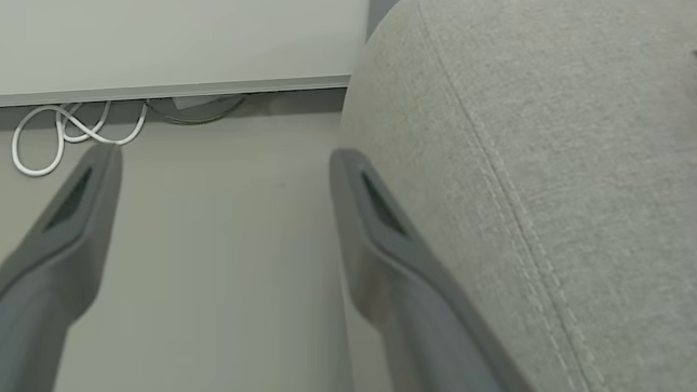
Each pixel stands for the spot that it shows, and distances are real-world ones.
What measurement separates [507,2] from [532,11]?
0.063 feet

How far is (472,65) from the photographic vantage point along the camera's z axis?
11.62 inches

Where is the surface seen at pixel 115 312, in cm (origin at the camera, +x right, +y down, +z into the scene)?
(-24.3, 12.5, 53.5)

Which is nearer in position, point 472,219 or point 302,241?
point 472,219

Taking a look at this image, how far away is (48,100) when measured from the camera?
665 mm

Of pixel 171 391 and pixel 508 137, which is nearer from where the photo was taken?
pixel 508 137

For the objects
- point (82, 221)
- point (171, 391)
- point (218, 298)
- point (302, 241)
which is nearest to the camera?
point (82, 221)

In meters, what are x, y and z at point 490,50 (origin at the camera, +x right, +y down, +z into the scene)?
(0.074, -0.079, 0.297)

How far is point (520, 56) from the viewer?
11.31 inches

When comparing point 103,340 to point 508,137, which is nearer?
point 508,137

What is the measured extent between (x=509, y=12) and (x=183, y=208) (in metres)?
0.456

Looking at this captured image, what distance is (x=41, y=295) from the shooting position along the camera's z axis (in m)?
0.067

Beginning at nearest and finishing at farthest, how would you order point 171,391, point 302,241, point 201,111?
point 171,391, point 302,241, point 201,111

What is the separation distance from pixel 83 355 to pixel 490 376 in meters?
0.531

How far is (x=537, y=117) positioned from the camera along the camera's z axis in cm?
25.5

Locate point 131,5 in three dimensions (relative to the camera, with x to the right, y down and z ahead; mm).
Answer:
(-262, -233, 591)

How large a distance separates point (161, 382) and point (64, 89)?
41.8 centimetres

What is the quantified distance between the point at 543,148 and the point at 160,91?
575mm

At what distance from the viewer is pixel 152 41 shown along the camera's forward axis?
633 mm

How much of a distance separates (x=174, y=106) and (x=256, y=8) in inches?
8.81

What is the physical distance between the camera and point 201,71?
68.0cm

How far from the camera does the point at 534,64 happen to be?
10.99 inches

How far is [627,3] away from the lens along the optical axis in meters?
0.312
